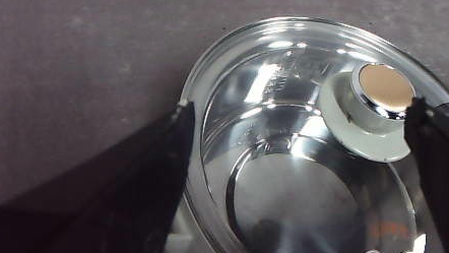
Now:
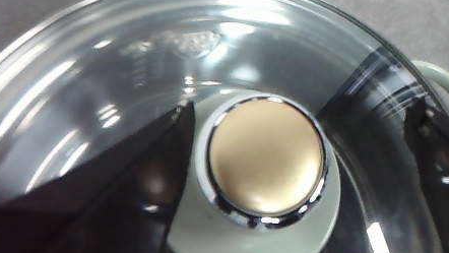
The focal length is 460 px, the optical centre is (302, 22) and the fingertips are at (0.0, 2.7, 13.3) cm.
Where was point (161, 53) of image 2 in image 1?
[294, 69]
